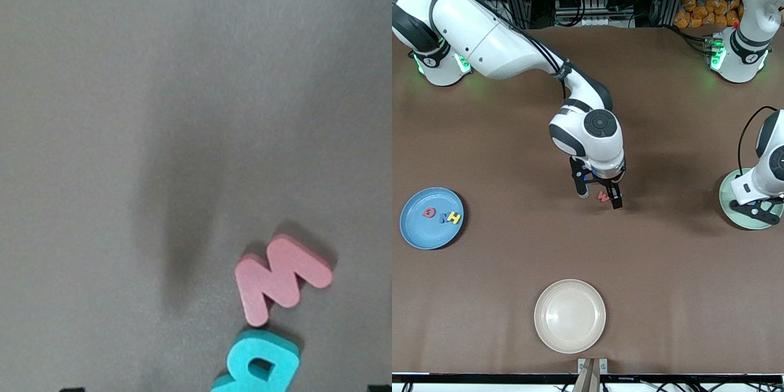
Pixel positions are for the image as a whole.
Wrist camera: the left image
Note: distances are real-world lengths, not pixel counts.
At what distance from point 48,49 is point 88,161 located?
0.04 metres

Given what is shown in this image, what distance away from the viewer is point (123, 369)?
0.21 meters

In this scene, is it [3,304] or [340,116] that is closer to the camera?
[340,116]

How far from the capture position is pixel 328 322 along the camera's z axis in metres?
0.18

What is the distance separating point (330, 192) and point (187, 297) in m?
0.07

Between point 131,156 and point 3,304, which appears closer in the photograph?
point 131,156

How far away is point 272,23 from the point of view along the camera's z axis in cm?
16.9

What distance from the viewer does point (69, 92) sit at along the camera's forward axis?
0.19 metres

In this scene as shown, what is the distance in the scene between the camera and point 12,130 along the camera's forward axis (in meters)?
0.20

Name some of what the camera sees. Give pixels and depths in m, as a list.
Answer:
- teal foam capital (257,376): 0.184 m

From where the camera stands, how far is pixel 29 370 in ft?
0.71

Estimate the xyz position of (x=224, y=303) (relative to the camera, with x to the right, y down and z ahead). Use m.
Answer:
(0.011, 0.041, 0.191)

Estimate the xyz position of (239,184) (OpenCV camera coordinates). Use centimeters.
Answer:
(1.6, -0.4, 18.1)

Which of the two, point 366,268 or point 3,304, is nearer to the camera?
point 366,268

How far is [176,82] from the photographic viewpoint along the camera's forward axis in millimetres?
180

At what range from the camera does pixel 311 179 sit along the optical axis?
175 mm

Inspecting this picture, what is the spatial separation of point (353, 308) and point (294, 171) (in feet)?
0.18

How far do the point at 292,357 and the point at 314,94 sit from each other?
3.75 inches
